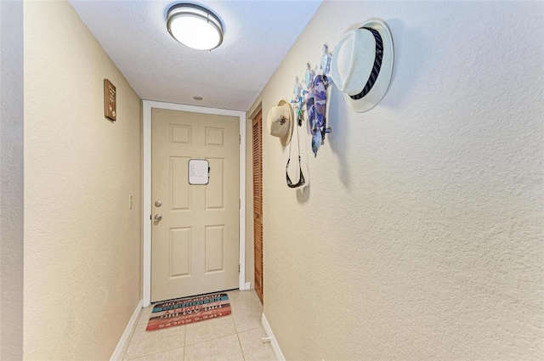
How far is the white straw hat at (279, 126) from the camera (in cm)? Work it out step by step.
Opposite edges: (283, 99), (283, 146)
Real span ≈ 27.6 cm
Span in the image = 146 − 99 = 47 px
Focal length ≈ 210 px
Depth = focal length × real span / span in the image = 210 × 27.6 / 47 = 123.3 cm
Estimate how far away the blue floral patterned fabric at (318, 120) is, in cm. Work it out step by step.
Opposite edges: (316, 75), (315, 157)
Real span ≈ 34.7 cm
Span in the image = √((316 − 315)² + (157 − 75)²) = 82 px
Depth = focal length × real span / span in the image = 210 × 34.7 / 82 = 88.9 cm
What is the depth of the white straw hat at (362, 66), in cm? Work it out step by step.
Opposite edges: (370, 19), (360, 113)
Real span ≈ 28.4 cm
Span in the image = √((370 − 360)² + (113 − 19)²) = 95 px
Depth = focal length × real span / span in the image = 210 × 28.4 / 95 = 62.8 cm
